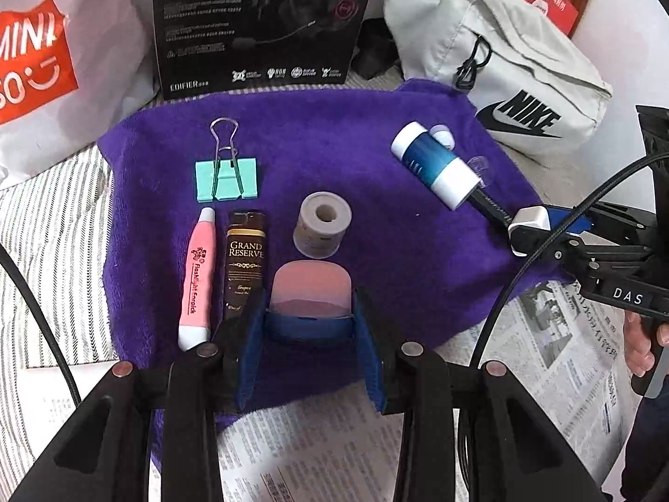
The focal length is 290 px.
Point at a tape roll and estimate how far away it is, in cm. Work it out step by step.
Pixel: (322, 225)
Edge pixels: (298, 218), (345, 233)
Size in pixels = √((345 - 298)² + (233 - 218)²) = 49 px
Physical size ≈ 2.7 cm
Depth = focal length × physical size / size in pixels = 290 × 2.7 / 49 = 16.0 cm
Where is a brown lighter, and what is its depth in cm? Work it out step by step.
Pixel: (244, 260)
Edge pixels: (224, 265), (264, 266)
Size in pixels = √((264 - 224)² + (266 - 265)²) = 40 px
Physical size ≈ 2.2 cm
Depth = focal length × physical size / size in pixels = 290 × 2.2 / 40 = 15.9 cm
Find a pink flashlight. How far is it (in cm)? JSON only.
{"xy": [196, 276], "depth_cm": 14.4}
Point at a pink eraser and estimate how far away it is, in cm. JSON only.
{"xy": [311, 283], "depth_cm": 11.4}
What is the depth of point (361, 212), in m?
0.20
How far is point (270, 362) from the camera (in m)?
0.14
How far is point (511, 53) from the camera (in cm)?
22.4
